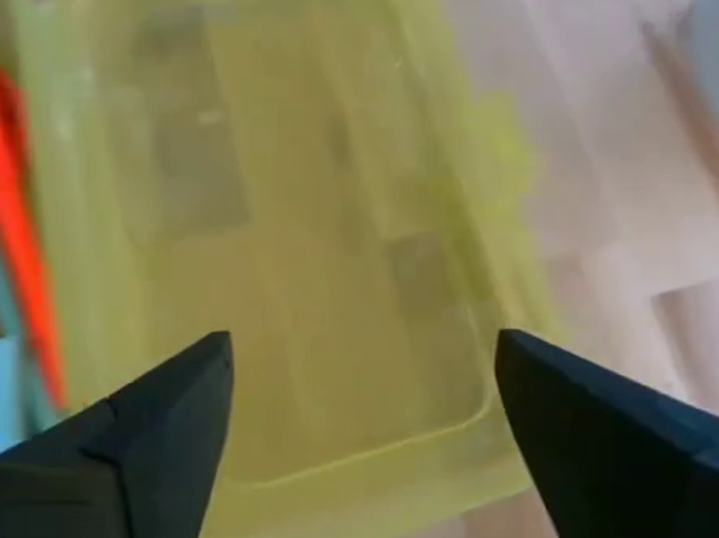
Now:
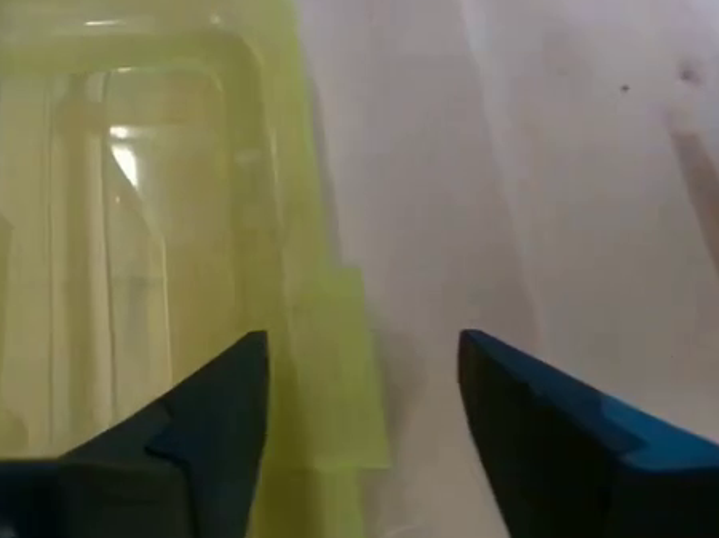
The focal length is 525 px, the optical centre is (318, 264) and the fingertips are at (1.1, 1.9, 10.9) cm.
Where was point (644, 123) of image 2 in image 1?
[621, 16]
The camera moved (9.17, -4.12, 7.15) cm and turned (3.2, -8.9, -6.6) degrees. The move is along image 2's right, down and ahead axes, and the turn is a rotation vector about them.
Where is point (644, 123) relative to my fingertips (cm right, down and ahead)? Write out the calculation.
Match in image 1: (621, 16)
Lens distortion: small
Without the rotation = (621, 16) rotated by (-3.2, 8.9, 6.6) degrees = (761, 69)
Parallax in x = 761 − 644 = 117 px
Pixels from centre = 761 − 318 = 443 px
Depth = (focal length × move right − pixels from centre × move ahead) ÷ parallax = (525 × 9.17 − 443 × 7.15) ÷ 117 = (4814.25 − 3167.45) ÷ 117 = 1646.8 ÷ 117 = 14.1 cm
Right of the camera = (x − centre x) × depth ÷ focal length = (644 − 318) × 14.1 ÷ 525 = 8.8 cm
Down from the camera = (y − centre y) × depth ÷ focal length = (123 − 264) × 14.1 ÷ 525 = -3.8 cm
From the fingertips = (right, down, depth) − fingertips = (8.8, -3.8, 14.1) − (1.1, 1.9, 10.9) = (7.7, -5.7, 3.2) cm
Between the fingers? no
